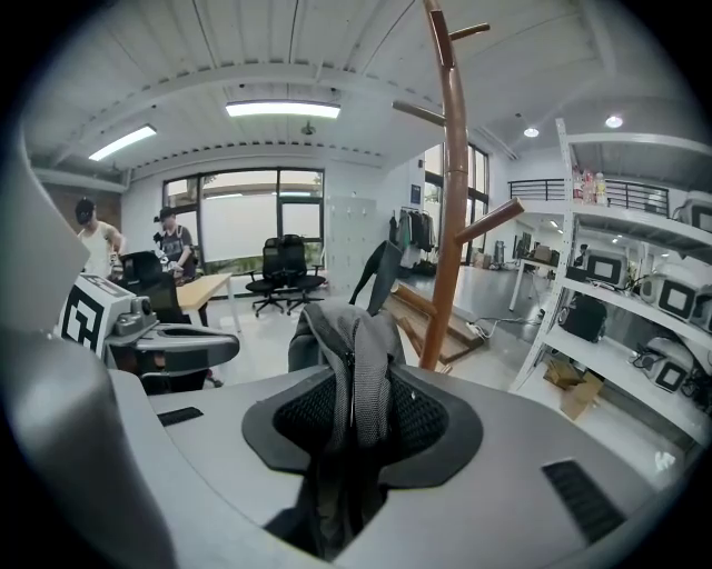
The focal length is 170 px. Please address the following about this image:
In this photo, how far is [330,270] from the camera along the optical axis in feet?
10.050

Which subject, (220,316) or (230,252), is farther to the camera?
(230,252)

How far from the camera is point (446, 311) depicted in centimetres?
23.8

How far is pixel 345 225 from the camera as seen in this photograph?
2917mm

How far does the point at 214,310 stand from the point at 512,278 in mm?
6744

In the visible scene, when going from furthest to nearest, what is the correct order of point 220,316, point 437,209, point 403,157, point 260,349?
point 437,209 > point 403,157 > point 220,316 > point 260,349

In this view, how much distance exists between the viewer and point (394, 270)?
0.457 feet

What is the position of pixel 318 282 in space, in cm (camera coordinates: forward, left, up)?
(248.6, 65.7, 0.2)

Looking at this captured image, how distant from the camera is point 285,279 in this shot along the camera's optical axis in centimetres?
241.6

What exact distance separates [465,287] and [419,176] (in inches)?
113.63

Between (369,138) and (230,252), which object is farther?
(230,252)

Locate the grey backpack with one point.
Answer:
[347,332]

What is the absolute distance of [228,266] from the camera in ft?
9.629

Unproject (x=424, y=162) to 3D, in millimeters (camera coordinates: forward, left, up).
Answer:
(3570, -1570, 3046)

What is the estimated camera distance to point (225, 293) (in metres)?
2.851

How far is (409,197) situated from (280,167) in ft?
9.622

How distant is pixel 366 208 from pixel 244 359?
297.3cm

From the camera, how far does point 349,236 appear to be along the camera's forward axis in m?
3.015
